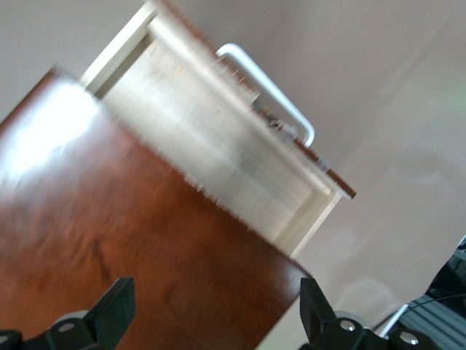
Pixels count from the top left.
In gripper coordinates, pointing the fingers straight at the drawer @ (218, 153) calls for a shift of 11 mm to the left and 76 mm up.
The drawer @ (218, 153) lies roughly 223 mm from the fingertips.
